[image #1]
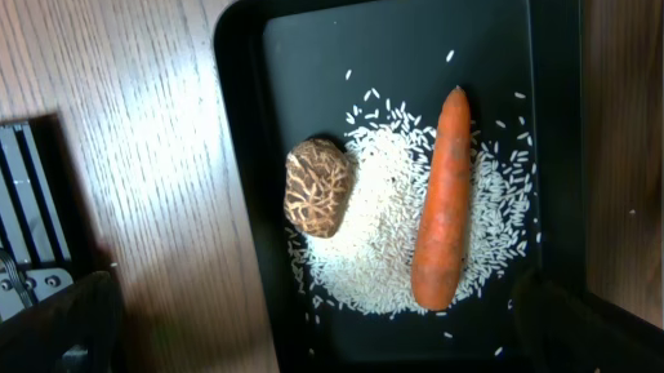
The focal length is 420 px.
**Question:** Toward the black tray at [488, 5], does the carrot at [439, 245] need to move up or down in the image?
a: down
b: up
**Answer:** b

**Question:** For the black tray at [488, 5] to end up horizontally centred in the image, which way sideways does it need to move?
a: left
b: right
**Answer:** a

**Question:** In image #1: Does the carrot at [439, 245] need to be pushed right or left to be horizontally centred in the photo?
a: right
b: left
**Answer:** b

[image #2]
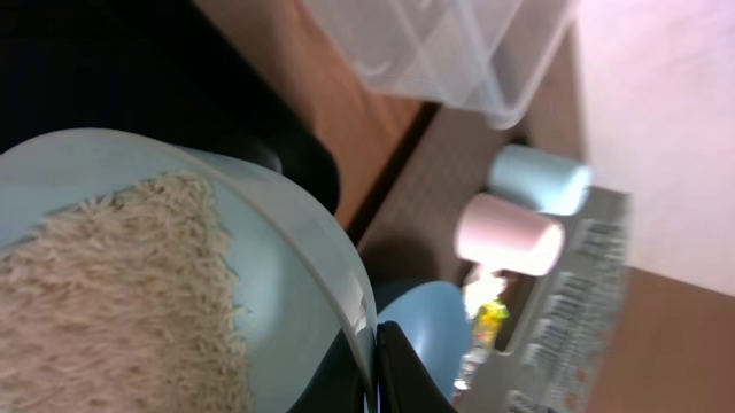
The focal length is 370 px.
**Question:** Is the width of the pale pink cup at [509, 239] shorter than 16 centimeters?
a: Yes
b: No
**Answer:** a

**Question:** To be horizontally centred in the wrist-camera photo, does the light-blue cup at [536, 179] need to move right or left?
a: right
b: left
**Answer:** b

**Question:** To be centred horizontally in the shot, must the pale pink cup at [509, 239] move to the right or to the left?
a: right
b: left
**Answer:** b

